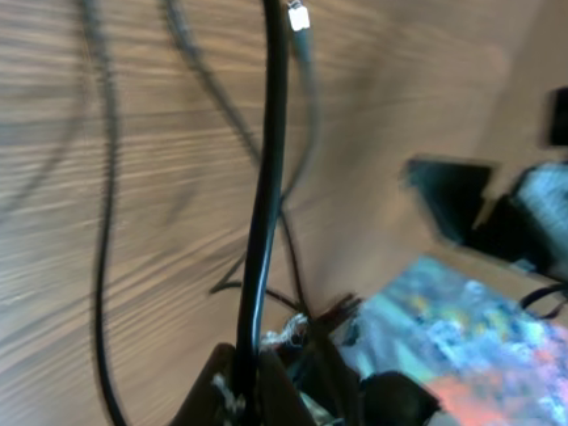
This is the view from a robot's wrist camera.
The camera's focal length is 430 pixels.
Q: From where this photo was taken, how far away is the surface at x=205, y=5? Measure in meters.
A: 0.208m
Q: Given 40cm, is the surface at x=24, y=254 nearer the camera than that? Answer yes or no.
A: Yes
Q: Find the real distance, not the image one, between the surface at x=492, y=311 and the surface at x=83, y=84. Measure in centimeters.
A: 99.1cm
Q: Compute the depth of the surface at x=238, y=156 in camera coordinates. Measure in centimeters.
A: 28.2cm
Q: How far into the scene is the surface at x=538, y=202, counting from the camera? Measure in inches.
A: 8.5in
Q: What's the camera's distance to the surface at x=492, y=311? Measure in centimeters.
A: 96.2cm
